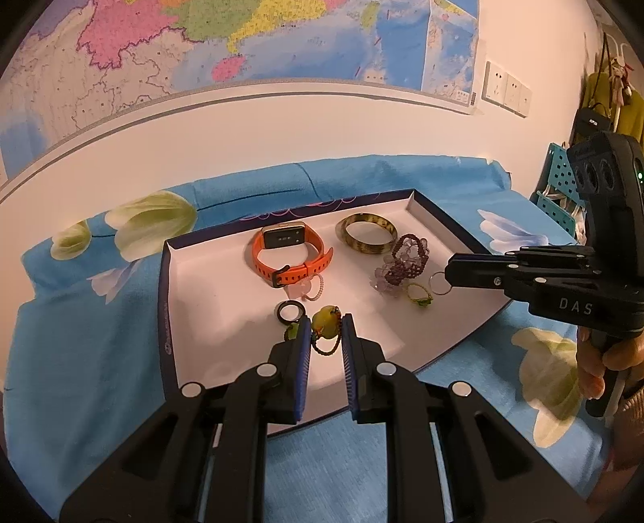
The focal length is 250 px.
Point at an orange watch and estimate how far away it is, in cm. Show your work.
Position in the image: (282, 235)
Edge pixels: (253, 263), (322, 241)
Span in pixels = sqrt((322 - 253)^2 + (263 - 241)^2) = 72 px
Physical span: about 6.6 cm
Depth = focal length * physical span / span in pixels = 250 * 6.6 / 72 = 22.9 cm
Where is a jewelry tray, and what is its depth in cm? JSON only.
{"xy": [220, 327], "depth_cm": 17.4}
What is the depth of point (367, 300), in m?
0.204
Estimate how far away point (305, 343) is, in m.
0.098
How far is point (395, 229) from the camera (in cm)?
26.5
